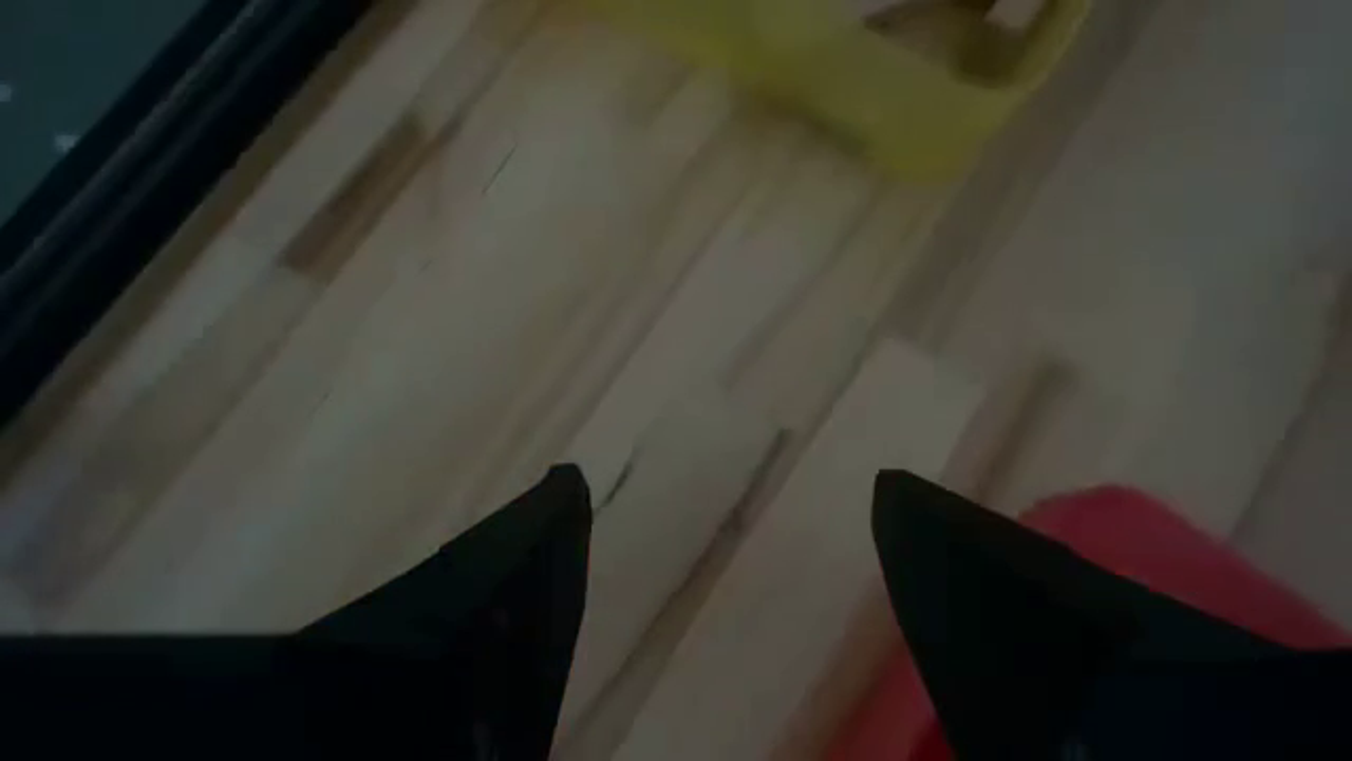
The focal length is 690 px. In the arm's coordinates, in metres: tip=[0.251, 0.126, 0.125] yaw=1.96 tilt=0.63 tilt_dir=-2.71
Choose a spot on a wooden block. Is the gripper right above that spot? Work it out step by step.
Wooden block: at (753, 654)
Spot straight below the gripper: (725, 549)
Error right in the picture: about 0.008 m
Error up in the picture: about -0.035 m
Picture right, in the arm's axes = (cos(yaw), sin(yaw)) = (cos(1.96), sin(1.96)) = (-0.379, 0.925)
Picture up, in the arm's axes = (-sin(yaw), cos(yaw)) = (-0.925, -0.379)
Move = error right * picture right + error up * picture up = 0.008 * (-0.379, 0.925) + (-0.035) * (-0.925, -0.379) = (0.029, 0.021) m
Goal = tip + move = (0.251, 0.126) + (0.029, 0.021) = (0.280, 0.147) m
Length of the move = sqrt(0.029^2 + 0.021^2) = 0.036 m
Lined up (within 0.02 m)? 0.036 >= 0.02, so no
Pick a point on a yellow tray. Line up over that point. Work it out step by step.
Yellow tray: at (922, 113)
Spot straight below the gripper: (725, 549)
Error right in the picture: about 0.064 m
Error up in the picture: about 0.134 m
Picture right, in the arm's axes = (cos(yaw), sin(yaw)) = (cos(1.96), sin(1.96)) = (-0.379, 0.925)
Picture up, in the arm's axes = (-sin(yaw), cos(yaw)) = (-0.925, -0.379)
Move = error right * picture right + error up * picture up = 0.064 * (-0.379, 0.925) + 0.134 * (-0.925, -0.379) = (-0.148, 0.008) m
Goal = tip + move = (0.251, 0.126) + (-0.148, 0.008) = (0.103, 0.134) m
Length of the move = sqrt((-0.148)^2 + 0.008^2) = 0.148 m
Lined up already (within 0.02 m)? 0.148 >= 0.02, so no
